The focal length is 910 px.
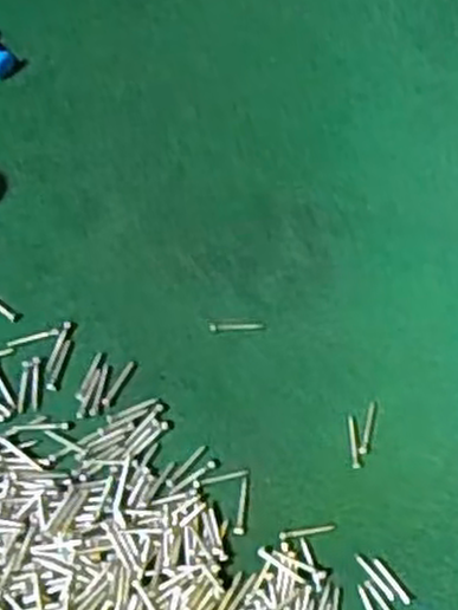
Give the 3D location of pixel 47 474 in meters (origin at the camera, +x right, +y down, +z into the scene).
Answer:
(-0.040, 0.037, 0.198)

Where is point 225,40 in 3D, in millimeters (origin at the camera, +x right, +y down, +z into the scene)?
(-1, -65, 236)

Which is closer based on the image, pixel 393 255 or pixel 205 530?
pixel 205 530

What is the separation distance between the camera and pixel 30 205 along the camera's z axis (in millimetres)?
224

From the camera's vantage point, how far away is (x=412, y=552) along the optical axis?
19.5cm

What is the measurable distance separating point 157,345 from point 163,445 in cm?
2.4

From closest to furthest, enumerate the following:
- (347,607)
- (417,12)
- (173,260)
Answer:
(347,607) < (173,260) < (417,12)

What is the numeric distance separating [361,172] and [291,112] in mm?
23

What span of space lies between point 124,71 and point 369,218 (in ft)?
0.234

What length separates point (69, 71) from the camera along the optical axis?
236 millimetres

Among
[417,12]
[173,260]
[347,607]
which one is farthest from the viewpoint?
[417,12]

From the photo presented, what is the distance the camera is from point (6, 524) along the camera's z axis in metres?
0.193

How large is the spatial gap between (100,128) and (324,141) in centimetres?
5.5

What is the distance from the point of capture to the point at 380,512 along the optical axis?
198 millimetres

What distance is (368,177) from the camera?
8.92 inches

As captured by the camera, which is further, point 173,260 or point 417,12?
point 417,12

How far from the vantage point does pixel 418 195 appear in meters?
0.225

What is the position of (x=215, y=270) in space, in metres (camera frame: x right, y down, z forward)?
(-0.003, -0.008, 0.218)

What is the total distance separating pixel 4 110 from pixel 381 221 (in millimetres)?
96

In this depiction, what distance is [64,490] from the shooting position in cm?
19.7

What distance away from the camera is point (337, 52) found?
0.237m

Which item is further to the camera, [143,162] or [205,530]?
[143,162]

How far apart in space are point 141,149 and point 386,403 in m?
0.086
